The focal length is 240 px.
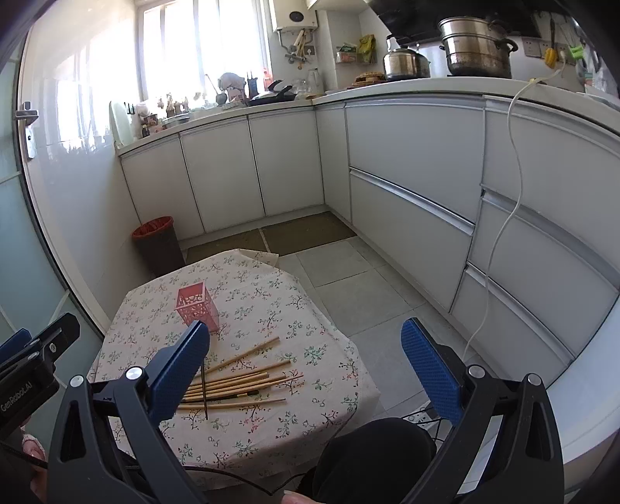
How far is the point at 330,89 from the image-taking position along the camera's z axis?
149.8 centimetres

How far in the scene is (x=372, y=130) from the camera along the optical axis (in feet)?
2.669

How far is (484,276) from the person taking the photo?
501 mm

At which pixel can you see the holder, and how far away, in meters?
(197, 306), 0.477 meters

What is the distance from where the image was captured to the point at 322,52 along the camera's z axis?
1368 millimetres

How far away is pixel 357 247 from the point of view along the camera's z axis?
1.247m

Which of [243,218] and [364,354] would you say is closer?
[364,354]

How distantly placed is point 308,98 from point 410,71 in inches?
34.00

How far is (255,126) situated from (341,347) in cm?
124.1

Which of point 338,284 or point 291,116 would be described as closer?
point 338,284

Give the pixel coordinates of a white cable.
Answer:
(496,241)

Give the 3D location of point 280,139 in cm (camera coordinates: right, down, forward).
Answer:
(-15.3, -69.1, 129.2)

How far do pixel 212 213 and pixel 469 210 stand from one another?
1.346m

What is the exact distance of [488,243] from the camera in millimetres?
473

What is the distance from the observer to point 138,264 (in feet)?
3.651

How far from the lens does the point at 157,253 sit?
110.1 centimetres

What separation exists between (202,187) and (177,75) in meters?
1.154

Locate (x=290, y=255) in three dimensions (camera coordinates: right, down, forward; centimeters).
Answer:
(-8.6, -0.7, 126.7)

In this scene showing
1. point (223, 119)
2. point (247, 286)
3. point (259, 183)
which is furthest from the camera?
point (259, 183)
